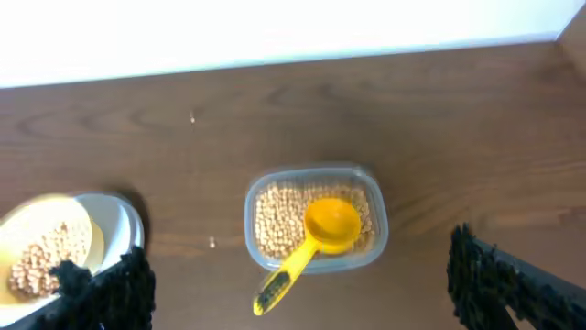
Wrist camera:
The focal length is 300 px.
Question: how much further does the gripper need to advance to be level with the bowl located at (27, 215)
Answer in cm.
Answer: 21.6

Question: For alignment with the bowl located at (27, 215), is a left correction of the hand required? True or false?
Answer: True

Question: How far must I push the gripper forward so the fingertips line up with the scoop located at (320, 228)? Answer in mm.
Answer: 209

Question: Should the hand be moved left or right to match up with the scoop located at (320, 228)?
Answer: right

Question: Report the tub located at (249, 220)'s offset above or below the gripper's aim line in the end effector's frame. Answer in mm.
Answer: 131 down

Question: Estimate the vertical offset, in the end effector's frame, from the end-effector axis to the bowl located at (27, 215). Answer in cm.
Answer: 12.9 down

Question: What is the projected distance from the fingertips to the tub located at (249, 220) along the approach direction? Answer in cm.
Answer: 21.2

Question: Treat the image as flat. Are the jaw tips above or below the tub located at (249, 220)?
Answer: Below

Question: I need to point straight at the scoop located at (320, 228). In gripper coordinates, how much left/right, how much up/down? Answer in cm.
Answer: 3.3 right and 13.9 down

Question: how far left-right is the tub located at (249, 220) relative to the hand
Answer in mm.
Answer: 48 left

